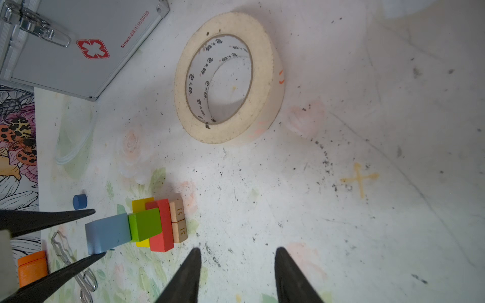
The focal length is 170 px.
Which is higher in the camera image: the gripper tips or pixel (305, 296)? the gripper tips
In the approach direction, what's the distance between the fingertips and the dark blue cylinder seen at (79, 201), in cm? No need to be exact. around 23 cm
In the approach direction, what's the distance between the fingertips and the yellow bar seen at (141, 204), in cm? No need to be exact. around 12 cm
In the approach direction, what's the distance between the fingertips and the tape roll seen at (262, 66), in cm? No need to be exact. around 10 cm
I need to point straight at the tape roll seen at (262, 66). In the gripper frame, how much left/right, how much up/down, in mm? 22 mm to the right; 90 mm up
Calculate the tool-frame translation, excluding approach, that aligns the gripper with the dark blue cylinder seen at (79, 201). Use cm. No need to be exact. 34 cm to the left; 15 cm down
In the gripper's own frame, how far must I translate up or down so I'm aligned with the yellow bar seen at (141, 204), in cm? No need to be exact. 7 cm down
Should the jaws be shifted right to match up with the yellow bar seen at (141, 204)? no
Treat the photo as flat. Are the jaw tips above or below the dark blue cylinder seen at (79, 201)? below
